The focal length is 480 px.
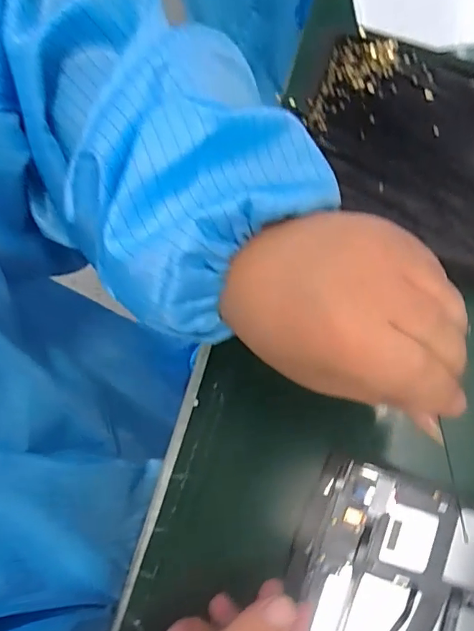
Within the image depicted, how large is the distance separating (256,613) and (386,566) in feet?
0.30

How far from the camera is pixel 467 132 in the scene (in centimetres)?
35.6

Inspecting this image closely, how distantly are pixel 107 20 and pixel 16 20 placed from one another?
3.1 cm

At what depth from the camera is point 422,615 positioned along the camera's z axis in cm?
22.6

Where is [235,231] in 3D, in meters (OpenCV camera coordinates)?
(0.002, -0.028, 0.200)

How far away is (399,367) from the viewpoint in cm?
17.2

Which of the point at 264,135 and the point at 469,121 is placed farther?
the point at 469,121

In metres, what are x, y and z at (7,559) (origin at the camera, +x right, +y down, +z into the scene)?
(-0.102, 0.112, 0.220)

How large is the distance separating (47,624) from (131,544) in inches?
2.92

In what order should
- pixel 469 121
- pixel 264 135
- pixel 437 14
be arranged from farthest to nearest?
pixel 437 14 → pixel 469 121 → pixel 264 135

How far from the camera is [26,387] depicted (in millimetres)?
237

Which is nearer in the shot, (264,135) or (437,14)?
(264,135)

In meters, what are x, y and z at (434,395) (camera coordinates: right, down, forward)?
(0.077, 0.031, 0.178)

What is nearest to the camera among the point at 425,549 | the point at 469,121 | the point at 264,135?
the point at 264,135

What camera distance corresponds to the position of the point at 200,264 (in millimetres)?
199

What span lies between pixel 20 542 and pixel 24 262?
13.1 centimetres

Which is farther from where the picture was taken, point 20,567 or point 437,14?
point 437,14

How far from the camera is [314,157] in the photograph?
224mm

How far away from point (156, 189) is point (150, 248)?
2.2 cm

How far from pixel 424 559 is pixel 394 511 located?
3.3 cm

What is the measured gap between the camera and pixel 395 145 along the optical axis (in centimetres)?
36.1

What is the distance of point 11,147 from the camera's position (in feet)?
0.77

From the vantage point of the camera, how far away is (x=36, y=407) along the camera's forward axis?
0.24 m
